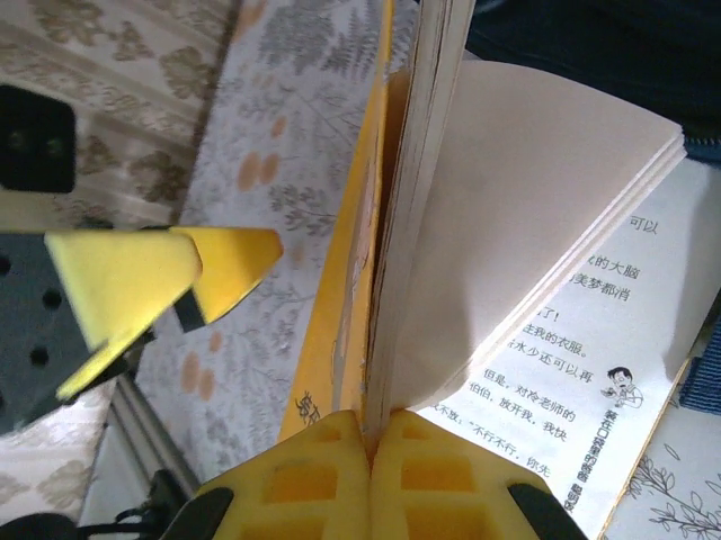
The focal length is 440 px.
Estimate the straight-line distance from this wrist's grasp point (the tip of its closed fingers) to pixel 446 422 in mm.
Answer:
129

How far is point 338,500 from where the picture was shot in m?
0.06

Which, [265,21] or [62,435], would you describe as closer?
[265,21]

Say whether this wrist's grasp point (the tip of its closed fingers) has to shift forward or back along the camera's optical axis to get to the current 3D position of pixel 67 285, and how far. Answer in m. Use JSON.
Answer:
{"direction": "forward", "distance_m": 0.027}

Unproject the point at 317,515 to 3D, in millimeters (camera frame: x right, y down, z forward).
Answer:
(-6, 33, 58)

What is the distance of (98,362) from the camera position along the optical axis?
5.01 inches

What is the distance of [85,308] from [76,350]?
13 millimetres

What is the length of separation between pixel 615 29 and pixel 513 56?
4.3cm

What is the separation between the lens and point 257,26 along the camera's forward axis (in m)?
0.48

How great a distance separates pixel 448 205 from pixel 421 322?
2.9 cm

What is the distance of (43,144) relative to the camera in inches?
7.46

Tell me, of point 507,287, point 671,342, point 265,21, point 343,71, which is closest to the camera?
point 507,287

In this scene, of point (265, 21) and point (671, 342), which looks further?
point (265, 21)

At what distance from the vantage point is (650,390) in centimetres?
15.4

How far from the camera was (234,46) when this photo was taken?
1.683 feet

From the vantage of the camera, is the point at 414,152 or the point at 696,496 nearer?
the point at 414,152

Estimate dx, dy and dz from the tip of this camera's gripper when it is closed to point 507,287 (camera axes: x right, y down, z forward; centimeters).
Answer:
(3.2, -3.1, 0.8)

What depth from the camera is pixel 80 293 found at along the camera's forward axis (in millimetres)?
120

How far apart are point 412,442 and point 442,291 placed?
0.127 feet

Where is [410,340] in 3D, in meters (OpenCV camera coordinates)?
(0.011, 0.017, 0.104)

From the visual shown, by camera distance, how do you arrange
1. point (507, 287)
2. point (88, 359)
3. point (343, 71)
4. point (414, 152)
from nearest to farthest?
1. point (414, 152)
2. point (507, 287)
3. point (88, 359)
4. point (343, 71)

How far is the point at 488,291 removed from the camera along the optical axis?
0.10 metres

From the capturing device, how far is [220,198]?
456 mm

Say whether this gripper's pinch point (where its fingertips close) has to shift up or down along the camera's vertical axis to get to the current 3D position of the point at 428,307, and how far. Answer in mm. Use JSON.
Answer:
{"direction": "up", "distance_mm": 27}

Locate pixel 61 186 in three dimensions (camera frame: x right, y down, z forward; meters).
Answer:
(-0.140, -0.039, 0.201)

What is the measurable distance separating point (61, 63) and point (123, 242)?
49.7 centimetres
